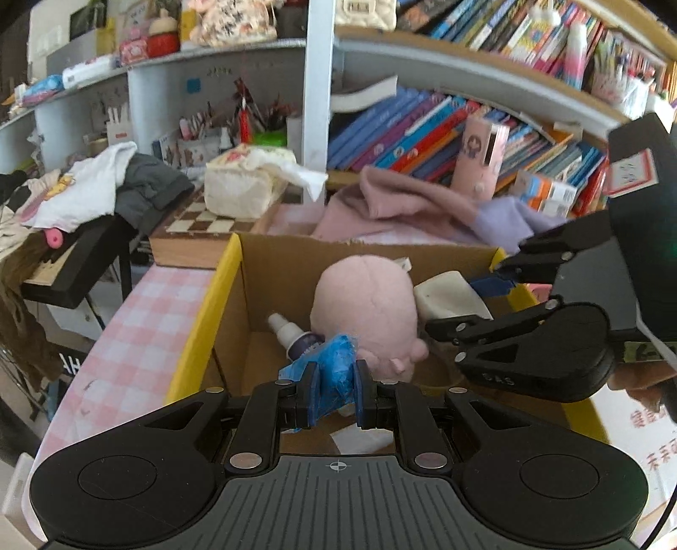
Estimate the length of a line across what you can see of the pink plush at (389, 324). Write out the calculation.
Physical size ≈ 9.4 cm
Endpoints: (323, 273), (427, 353)
Size in the image = √((427 − 323)² + (353 − 273)²) = 131 px
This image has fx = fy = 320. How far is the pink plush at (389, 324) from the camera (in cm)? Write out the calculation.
Depth = focal length × physical size / size in the image = 320 × 9.4 / 131 = 23.0 cm
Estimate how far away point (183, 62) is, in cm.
58.7
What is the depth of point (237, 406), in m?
0.09
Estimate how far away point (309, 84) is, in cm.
42.5
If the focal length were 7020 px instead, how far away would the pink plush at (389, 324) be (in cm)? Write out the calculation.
Depth = focal length × physical size / size in the image = 7020 × 9.4 / 131 = 503.7 cm
